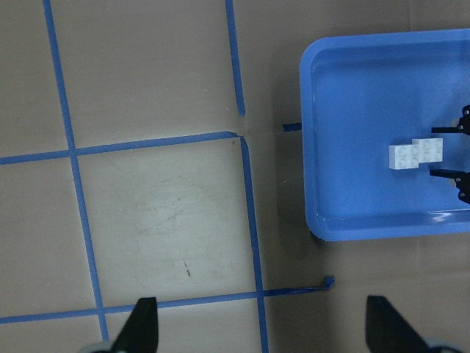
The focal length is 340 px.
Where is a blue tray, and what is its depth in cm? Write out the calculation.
Pixel: (376, 91)
Endpoints: (384, 35), (392, 236)
Span in pixels = √((392 − 384)² + (236 − 35)²) = 201 px
Physical span ≈ 26.5 cm
Depth = focal length × physical span ÷ span in pixels = 340 × 26.5 ÷ 201 = 44.8 cm
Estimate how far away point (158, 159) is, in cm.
48.0
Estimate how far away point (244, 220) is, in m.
0.492
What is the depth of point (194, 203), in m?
0.488
